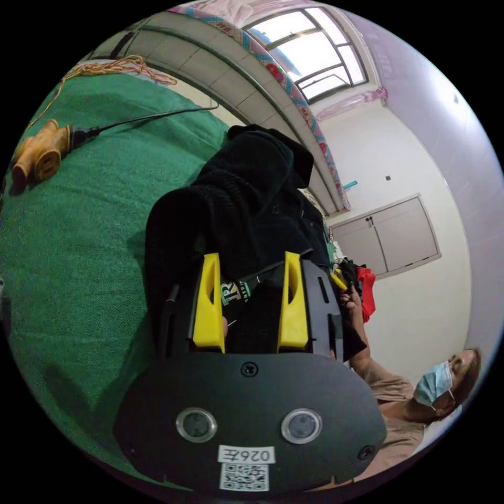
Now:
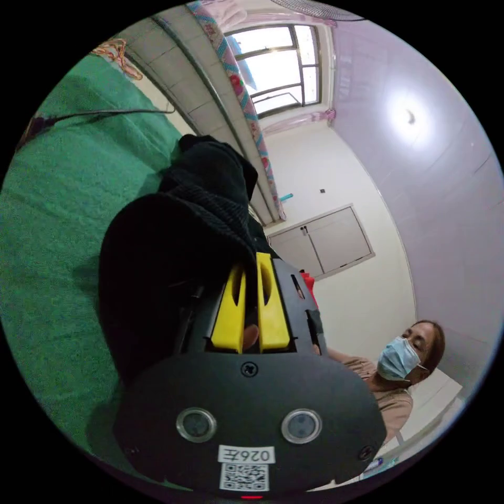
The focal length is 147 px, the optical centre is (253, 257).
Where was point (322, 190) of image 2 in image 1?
[388, 177]
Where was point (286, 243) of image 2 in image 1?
[350, 234]
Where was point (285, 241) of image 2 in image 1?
[350, 232]
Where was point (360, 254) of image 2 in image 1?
[426, 253]
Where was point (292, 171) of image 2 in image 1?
[354, 157]
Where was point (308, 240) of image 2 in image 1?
[373, 233]
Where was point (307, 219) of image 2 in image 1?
[373, 209]
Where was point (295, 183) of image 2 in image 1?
[358, 169]
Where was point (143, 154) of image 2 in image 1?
[192, 148]
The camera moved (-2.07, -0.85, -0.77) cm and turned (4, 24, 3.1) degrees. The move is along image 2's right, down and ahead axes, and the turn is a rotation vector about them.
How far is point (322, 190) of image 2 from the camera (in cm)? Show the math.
Same point in image 1: (388, 177)
Lens distortion: too large to triangulate
Estimated depth: about 311.6 cm
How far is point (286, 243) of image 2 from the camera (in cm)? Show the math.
Same point in image 1: (350, 234)
Lens distortion: too large to triangulate
Estimated depth: about 328.9 cm
